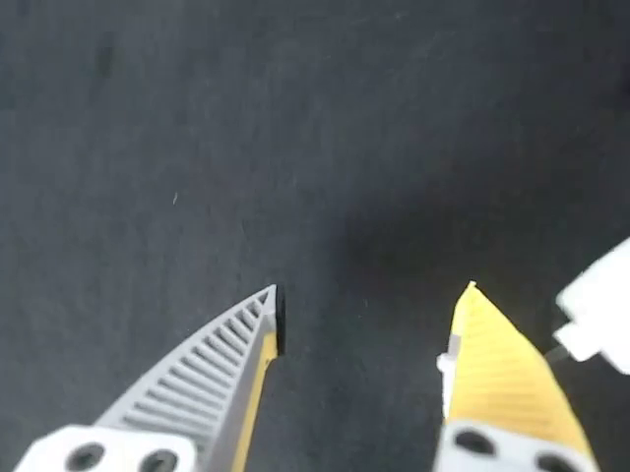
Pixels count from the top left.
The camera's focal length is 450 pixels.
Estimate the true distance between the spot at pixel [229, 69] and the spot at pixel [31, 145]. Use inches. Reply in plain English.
Straight-line distance, the spot at pixel [229, 69] to the spot at pixel [31, 145]: 3 inches.
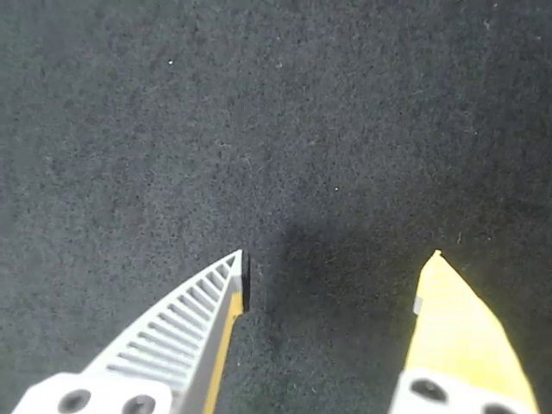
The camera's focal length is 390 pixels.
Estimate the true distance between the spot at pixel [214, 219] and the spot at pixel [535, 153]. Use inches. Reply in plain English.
Straight-line distance, the spot at pixel [214, 219] to the spot at pixel [535, 153]: 5 inches.
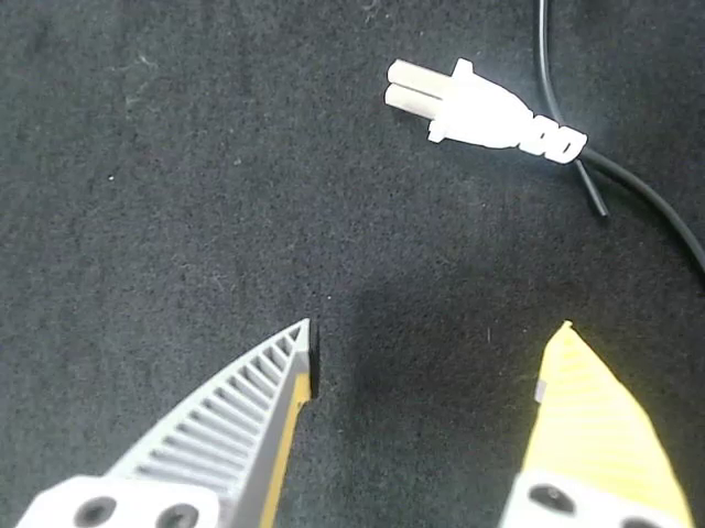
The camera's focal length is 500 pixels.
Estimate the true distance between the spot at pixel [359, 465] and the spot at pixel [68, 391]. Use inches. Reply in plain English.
Straight-line distance, the spot at pixel [359, 465] to the spot at pixel [68, 391]: 4 inches.
